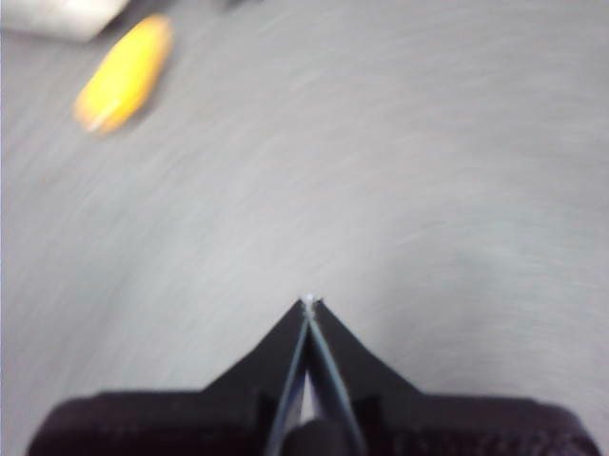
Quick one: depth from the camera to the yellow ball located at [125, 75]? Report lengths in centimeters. I'd say 40.6 centimeters.
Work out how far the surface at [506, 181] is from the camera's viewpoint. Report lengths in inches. 17.3 inches from the camera.
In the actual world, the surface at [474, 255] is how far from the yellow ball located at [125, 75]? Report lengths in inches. Roughly 14.3 inches in a straight line.
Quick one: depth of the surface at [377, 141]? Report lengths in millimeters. It's roughly 450 millimeters from the lens.
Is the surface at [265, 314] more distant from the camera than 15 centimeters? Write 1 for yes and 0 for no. 1
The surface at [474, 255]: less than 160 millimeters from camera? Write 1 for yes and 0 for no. 0
